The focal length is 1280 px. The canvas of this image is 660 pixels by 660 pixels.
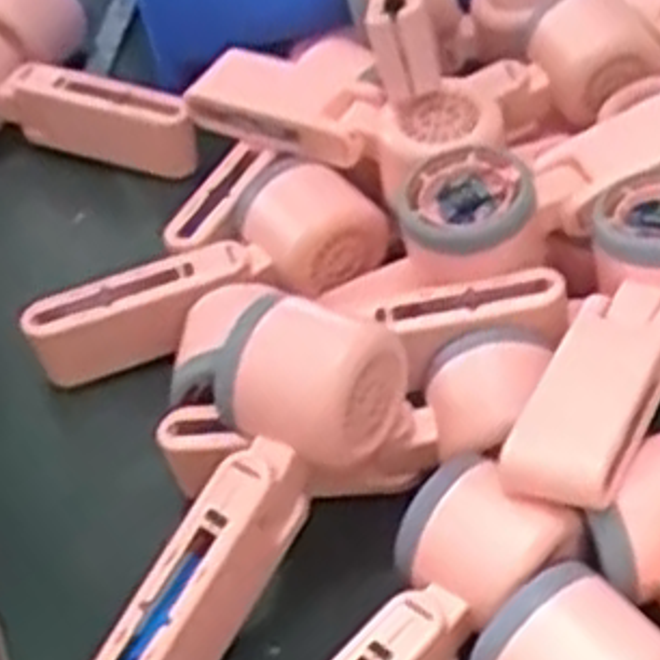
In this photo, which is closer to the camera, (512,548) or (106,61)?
(512,548)

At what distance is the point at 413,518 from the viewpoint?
471 millimetres

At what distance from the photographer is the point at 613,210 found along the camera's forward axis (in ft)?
1.728

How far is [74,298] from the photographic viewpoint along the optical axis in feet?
1.926

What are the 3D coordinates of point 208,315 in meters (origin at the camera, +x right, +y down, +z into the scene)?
(-0.052, -0.006, 0.561)

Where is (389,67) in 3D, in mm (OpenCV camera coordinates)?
(26, -116, 568)

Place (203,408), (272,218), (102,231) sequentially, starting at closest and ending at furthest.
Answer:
(203,408) < (272,218) < (102,231)

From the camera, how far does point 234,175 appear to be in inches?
24.44

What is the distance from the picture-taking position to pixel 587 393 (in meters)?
0.466

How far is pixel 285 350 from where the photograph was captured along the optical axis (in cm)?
46.8

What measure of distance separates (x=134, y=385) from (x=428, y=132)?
0.233 meters

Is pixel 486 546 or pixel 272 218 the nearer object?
pixel 486 546

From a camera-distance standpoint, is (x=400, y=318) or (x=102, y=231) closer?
(x=400, y=318)

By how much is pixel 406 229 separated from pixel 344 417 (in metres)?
0.107

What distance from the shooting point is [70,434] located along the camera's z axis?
0.717m

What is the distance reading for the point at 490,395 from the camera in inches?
20.09

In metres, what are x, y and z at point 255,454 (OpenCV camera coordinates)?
(-0.027, 0.045, 0.466)

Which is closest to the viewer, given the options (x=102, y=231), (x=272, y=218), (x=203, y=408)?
(x=203, y=408)

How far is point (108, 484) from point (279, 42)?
27.1 centimetres

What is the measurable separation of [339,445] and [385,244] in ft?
0.515

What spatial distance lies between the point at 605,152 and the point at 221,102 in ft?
0.641

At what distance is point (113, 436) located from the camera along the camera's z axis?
28.62 inches

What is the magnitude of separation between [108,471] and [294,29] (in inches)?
10.93
